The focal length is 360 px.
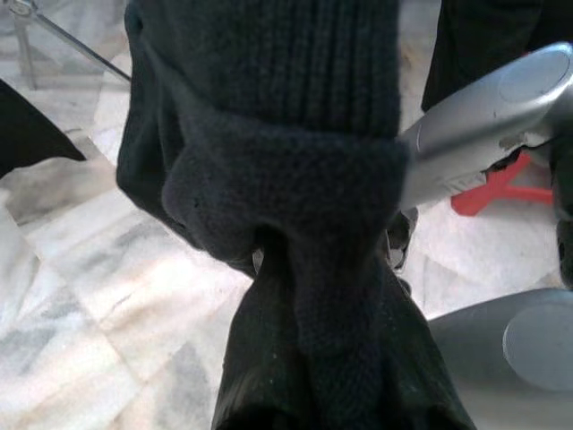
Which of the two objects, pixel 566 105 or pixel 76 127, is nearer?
pixel 566 105

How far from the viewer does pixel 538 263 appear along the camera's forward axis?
868 mm

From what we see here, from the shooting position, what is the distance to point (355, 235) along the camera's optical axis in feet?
0.204

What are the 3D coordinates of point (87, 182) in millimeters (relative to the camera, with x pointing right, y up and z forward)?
(-559, 100, 1006)

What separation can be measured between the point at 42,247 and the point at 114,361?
1.225 ft

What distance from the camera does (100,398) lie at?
2.509 feet

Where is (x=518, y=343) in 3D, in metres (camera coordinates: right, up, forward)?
(0.164, -0.088, 0.249)

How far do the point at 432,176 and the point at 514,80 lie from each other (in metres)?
0.124

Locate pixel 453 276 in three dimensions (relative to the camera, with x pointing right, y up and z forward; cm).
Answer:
(40.6, -14.2, 86.3)

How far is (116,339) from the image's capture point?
2.690ft

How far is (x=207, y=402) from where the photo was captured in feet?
2.476

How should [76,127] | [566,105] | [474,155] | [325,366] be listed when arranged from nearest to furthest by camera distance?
[325,366] → [566,105] → [474,155] → [76,127]

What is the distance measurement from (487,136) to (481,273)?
0.652 meters

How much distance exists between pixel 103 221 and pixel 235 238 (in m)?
1.002

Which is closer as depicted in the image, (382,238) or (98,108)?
(382,238)

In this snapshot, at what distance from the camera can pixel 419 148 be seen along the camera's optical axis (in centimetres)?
38.8

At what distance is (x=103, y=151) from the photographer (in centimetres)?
104.7

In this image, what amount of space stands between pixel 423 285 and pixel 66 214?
947 mm

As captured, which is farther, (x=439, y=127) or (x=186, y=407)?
(x=186, y=407)

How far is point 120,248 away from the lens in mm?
918

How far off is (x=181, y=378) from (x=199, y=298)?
17.6 centimetres

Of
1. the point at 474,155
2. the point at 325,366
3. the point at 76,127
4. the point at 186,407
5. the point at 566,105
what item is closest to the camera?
the point at 325,366

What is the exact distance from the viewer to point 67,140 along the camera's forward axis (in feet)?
2.929
